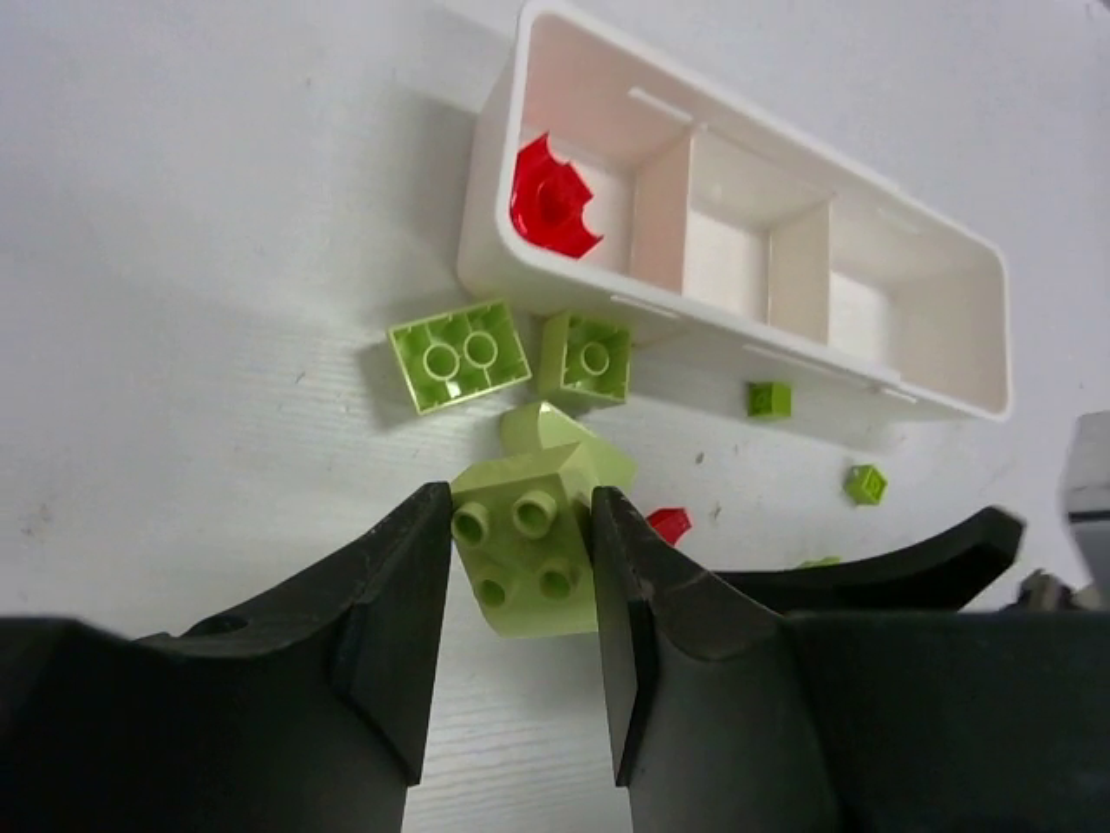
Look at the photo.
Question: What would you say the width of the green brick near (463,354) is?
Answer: Best guess: 4.5 centimetres.

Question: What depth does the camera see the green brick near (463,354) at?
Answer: Somewhere near 24.4 centimetres.

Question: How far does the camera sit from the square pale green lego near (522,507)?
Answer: Depth: 15.0 centimetres.

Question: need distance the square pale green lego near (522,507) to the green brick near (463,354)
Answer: 10.7 centimetres or so.

